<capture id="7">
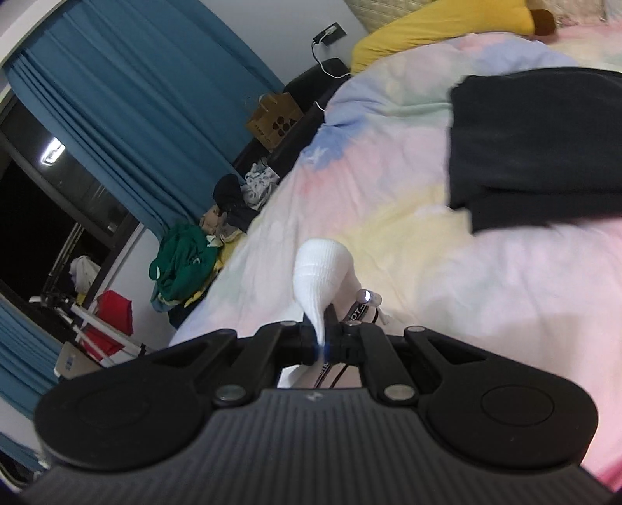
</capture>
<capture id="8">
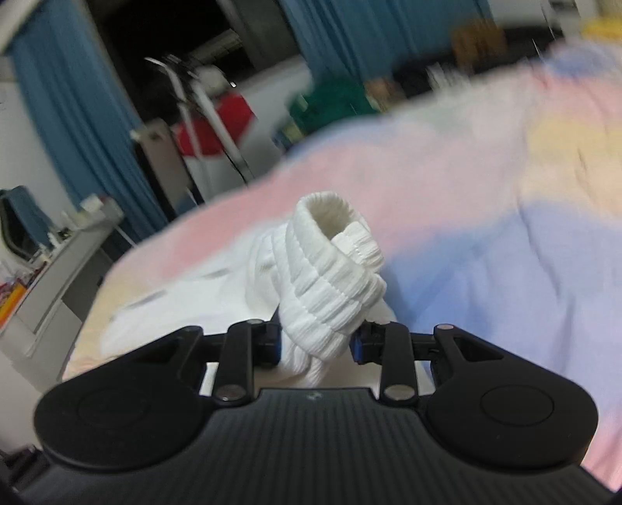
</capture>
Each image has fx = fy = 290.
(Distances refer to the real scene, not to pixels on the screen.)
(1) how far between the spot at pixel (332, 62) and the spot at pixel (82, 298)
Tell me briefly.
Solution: They're about 221.8 cm apart.
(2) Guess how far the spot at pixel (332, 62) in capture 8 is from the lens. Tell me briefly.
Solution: Estimated at 133.3 cm.
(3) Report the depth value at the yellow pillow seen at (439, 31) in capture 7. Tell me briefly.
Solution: About 60.1 cm from the camera.
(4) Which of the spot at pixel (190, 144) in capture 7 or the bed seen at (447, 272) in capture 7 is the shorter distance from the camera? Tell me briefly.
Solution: It's the bed seen at (447, 272) in capture 7.
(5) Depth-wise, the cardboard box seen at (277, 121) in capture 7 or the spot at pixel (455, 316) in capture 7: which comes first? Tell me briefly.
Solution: Looks like the spot at pixel (455, 316) in capture 7.
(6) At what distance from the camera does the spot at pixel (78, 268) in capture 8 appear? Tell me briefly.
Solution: I'd say 119.7 cm.
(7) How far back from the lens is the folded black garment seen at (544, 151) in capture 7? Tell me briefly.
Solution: Somewhere near 26.3 cm.
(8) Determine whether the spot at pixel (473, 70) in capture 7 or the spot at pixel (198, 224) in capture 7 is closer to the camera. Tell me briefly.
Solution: I'd say the spot at pixel (473, 70) in capture 7.
